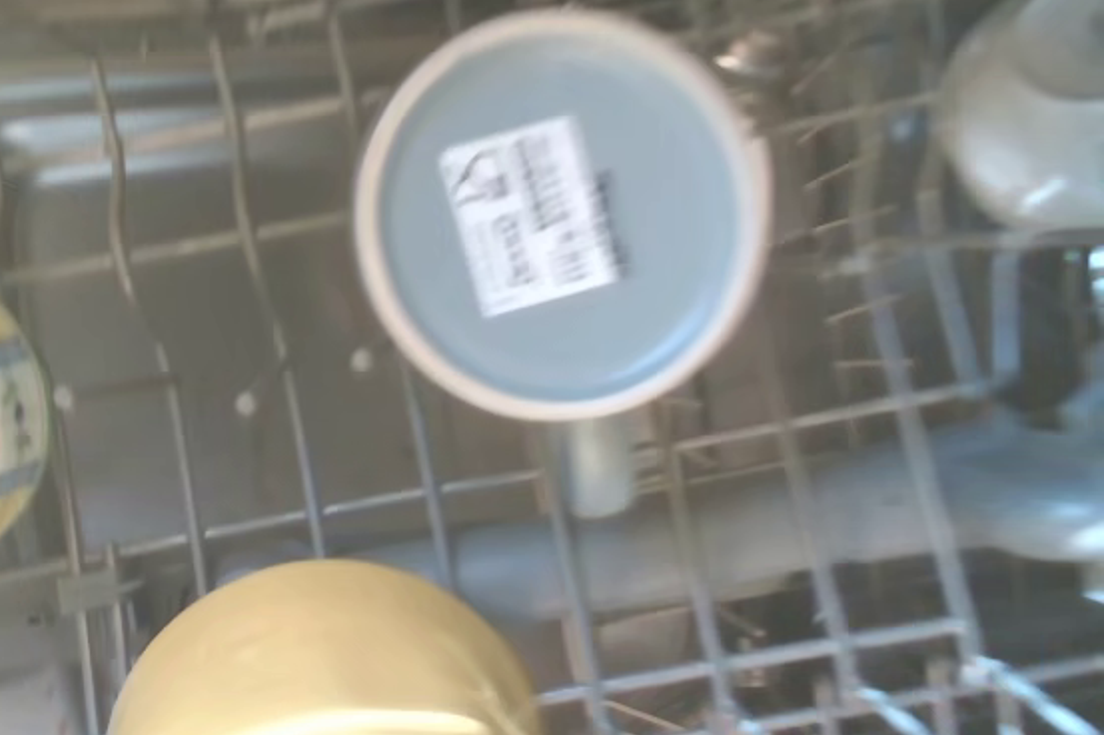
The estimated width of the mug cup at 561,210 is 7.6 cm.
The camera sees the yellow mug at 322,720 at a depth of 23.6 cm.
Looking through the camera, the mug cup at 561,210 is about 22.5 cm away.
